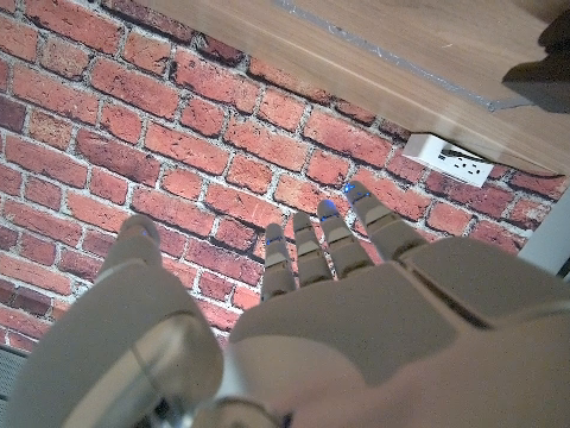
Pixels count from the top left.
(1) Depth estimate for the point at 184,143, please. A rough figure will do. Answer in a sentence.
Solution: I'd estimate 0.55 metres.
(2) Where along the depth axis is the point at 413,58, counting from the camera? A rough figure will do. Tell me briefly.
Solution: Maybe 0.27 metres.
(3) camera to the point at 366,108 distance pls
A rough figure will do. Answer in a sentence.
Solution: It's 0.54 metres away.
